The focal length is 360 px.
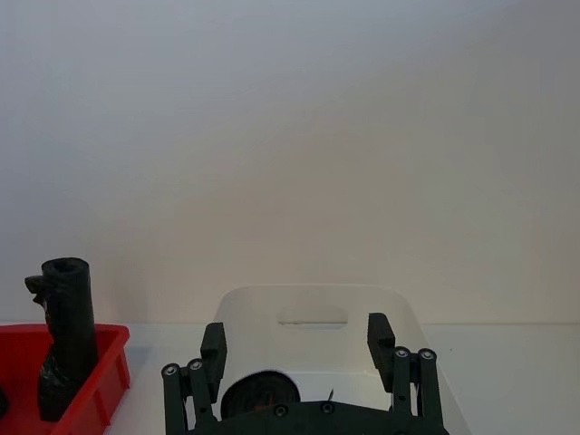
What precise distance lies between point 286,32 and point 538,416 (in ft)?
1.57

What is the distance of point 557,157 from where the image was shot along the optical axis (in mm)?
409

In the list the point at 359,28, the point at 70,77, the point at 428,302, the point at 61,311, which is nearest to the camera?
the point at 61,311

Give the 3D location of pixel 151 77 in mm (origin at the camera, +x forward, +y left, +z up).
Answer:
(394, 152, 156)

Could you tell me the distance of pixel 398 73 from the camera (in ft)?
1.26

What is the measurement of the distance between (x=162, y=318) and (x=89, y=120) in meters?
0.29

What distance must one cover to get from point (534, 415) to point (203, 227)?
1.393ft

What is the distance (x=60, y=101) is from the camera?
407mm

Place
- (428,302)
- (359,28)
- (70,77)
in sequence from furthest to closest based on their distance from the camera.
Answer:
(428,302)
(70,77)
(359,28)

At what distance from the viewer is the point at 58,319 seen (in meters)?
0.34

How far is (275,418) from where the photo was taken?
10.8 cm

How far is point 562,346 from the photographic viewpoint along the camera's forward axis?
452mm

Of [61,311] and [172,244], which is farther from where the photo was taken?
[172,244]

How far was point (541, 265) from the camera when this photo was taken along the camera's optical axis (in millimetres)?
466

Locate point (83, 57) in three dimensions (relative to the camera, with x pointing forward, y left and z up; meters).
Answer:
(0.388, 0.225, 0.176)

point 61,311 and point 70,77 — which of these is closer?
point 61,311

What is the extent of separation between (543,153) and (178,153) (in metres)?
0.43

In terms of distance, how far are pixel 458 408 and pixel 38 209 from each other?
513 millimetres

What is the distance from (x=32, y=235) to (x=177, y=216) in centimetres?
20.3

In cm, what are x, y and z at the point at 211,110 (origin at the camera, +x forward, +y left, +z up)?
(40.6, 8.8, 12.3)

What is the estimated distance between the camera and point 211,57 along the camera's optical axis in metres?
0.38

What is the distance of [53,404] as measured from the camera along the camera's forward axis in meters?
0.35

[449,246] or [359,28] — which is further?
[449,246]
